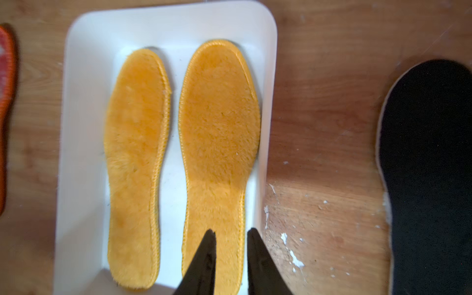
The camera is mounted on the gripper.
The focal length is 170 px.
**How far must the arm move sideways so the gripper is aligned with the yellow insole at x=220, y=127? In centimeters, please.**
1.1 centimetres left

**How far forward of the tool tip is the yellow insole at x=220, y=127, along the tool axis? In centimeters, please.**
8.2 centimetres

